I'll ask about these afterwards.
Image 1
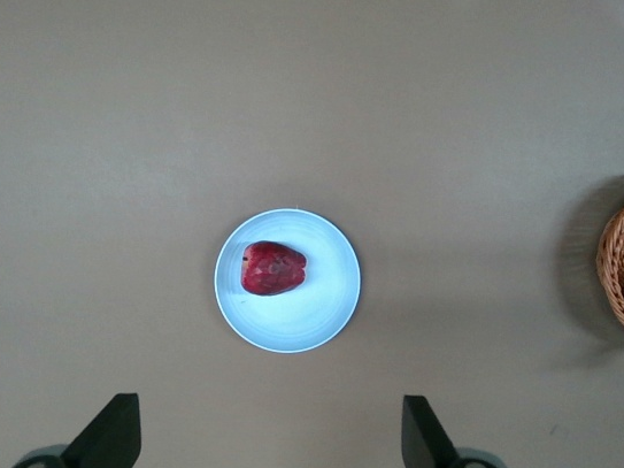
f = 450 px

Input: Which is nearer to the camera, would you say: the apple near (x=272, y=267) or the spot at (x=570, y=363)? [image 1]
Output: Of the apple near (x=272, y=267) and the spot at (x=570, y=363), the camera is closer to the apple near (x=272, y=267).
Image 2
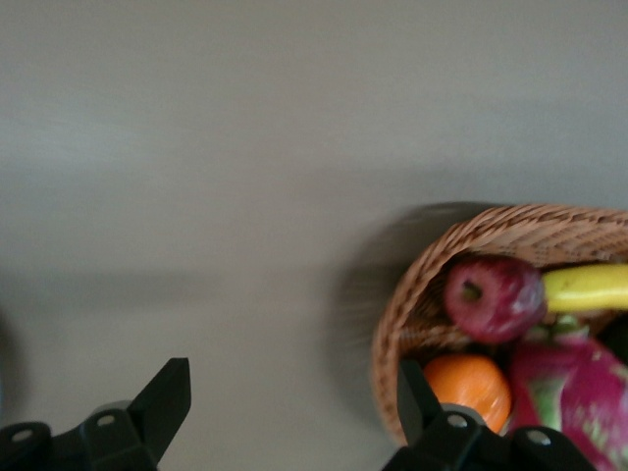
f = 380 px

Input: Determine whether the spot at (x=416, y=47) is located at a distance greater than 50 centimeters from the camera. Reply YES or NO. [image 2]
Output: NO
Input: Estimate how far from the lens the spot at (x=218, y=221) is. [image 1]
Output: From where the picture was taken, the spot at (x=218, y=221) is about 62.0 centimeters away.
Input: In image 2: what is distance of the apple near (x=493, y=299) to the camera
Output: Measured from the camera, the apple near (x=493, y=299) is 28.0 centimeters away.
